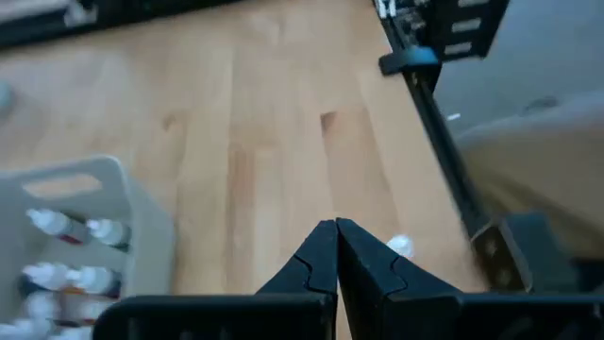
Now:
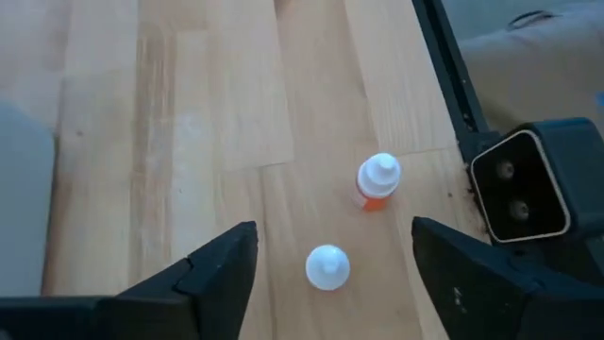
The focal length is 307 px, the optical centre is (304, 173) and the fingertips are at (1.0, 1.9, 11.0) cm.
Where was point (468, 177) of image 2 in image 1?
[473, 250]
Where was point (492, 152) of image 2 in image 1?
[480, 236]
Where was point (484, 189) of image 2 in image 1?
[482, 260]
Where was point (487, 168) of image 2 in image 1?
[481, 245]
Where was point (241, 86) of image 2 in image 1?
[299, 187]
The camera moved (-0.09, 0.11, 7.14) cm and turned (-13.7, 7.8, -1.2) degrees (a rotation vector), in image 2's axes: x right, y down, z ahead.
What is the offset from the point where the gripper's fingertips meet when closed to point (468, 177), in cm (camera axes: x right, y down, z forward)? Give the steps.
Match in image 1: (473, 250)
Lens distortion: small
With the camera's turn undone = (473, 250) rotated by (13.7, -7.8, 1.2) degrees = (417, 175)
Parallax in x = 417 − 468 = -51 px
Pixels from centre = 417 − 304 = 113 px
Depth = (focal length × move right − pixels from centre × move ahead) / parallax = (307 × (-0.09) − 113 × 7.14) / (-51) = (-27.63 − 806.82) / (-51) = -834.45 / (-51) = 16.4 cm
Right of the camera = (x − centre x) × depth / focal length = (468 − 304) × 16.4 / 307 = 8.8 cm
Down from the camera = (y − centre y) × depth / focal length = (177 − 173) × 16.4 / 307 = 0.2 cm
From the fingertips = (right, down, depth) − fingertips = (8.8, 0.2, 16.4) − (1.0, 1.9, 11.0) = (7.8, -1.7, 5.4) cm
Between the fingers? no
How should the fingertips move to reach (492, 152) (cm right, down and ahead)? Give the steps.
Match in image 1: (480, 236)
Lens distortion: small
With the camera's turn undone = (480, 236) rotated by (13.7, -7.8, 1.2) degrees = (425, 163)
Parallax in x = 425 − 492 = -67 px
Pixels from centre = 425 − 304 = 121 px
Depth = (focal length × move right − pixels from centre × move ahead) / parallax = (307 × (-0.09) − 121 × 7.14) / (-67) = (-27.63 − 863.94) / (-67) = -891.57 / (-67) = 13.3 cm
Right of the camera = (x − centre x) × depth / focal length = (492 − 304) × 13.3 / 307 = 8.1 cm
Down from the camera = (y − centre y) × depth / focal length = (152 − 173) × 13.3 / 307 = -0.9 cm
From the fingertips = (right, down, depth) − fingertips = (8.1, -0.9, 13.3) − (1.0, 1.9, 11.0) = (7.1, -2.8, 2.3) cm
Between the fingers? no
